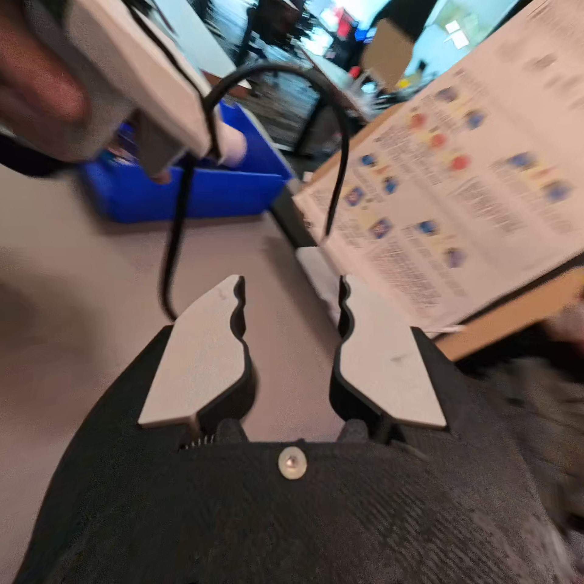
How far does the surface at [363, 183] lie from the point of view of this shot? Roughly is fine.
0.4 metres
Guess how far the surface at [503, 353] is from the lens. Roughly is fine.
1.6 metres
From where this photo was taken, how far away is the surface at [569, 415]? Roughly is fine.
2.3 metres
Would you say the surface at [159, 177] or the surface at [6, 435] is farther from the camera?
the surface at [6, 435]
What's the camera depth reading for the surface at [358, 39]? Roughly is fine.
3.3 metres
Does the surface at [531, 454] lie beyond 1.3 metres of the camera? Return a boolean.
true
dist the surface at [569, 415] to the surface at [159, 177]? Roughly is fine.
3.7 metres
